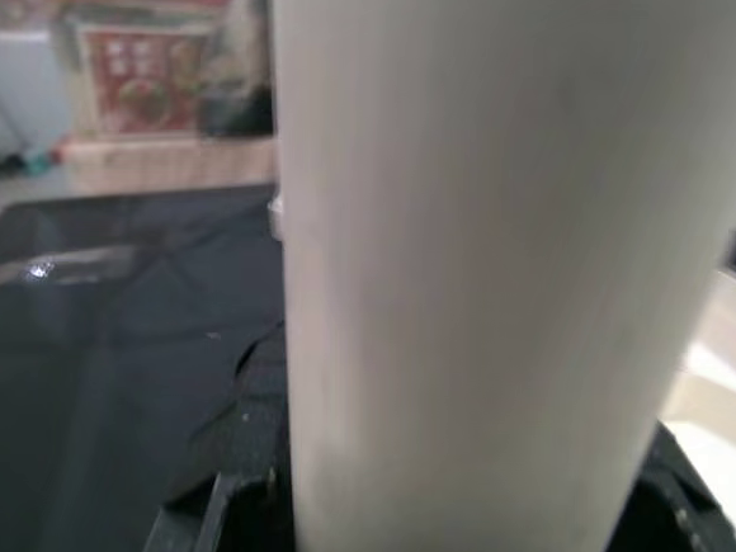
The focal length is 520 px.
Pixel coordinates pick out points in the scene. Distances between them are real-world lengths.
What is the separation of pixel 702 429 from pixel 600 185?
31.1 centimetres

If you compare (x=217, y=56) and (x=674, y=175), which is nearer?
(x=674, y=175)

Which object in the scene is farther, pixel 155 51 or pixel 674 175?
pixel 155 51

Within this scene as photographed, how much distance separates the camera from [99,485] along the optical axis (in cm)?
24.7

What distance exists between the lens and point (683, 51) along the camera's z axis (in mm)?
39

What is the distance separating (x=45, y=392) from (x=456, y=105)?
1.115 feet

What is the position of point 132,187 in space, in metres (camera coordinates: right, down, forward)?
(-0.403, -0.152, 0.867)

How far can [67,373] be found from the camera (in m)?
0.319

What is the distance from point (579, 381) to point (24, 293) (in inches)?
18.02

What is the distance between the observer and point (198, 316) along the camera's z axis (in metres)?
0.379

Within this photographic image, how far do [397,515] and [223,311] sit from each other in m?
0.350

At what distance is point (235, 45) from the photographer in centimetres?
81.7

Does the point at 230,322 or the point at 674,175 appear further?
the point at 230,322

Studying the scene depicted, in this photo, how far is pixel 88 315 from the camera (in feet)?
1.238

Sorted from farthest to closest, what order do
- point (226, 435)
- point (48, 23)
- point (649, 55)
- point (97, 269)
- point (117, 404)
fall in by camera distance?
point (48, 23) → point (97, 269) → point (117, 404) → point (226, 435) → point (649, 55)

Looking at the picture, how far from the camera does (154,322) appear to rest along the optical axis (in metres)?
0.371

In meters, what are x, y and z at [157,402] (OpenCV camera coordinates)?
(-0.122, 0.074, 0.298)

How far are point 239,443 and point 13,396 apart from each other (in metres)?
0.310

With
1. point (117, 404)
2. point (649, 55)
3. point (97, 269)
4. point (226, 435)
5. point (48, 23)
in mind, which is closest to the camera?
point (649, 55)

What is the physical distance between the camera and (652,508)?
0.062 m

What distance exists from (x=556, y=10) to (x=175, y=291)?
0.411 metres

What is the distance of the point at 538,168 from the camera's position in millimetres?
43

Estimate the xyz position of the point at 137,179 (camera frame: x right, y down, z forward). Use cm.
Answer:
(-39.3, -16.5, 86.6)
